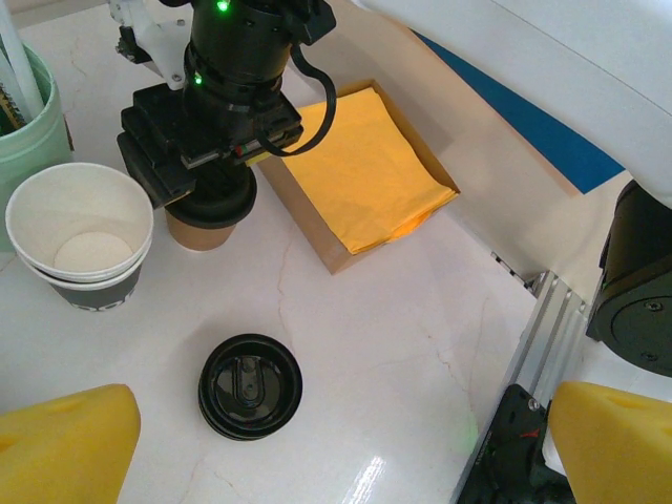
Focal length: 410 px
what move in the camera's directions, left/right, up/down and forward/back, gets the cup at (80, 217) to where the black lid at (250, 385) is?
(A) left: 13 cm / up: 15 cm / forward: 4 cm (B) left: 13 cm / down: 15 cm / forward: 4 cm (C) right: 13 cm / up: 15 cm / forward: 4 cm (D) right: 13 cm / down: 15 cm / forward: 4 cm
(D)
Quick one: the black lid narrower than 5.3 cm?
(A) No (B) Yes
(A)
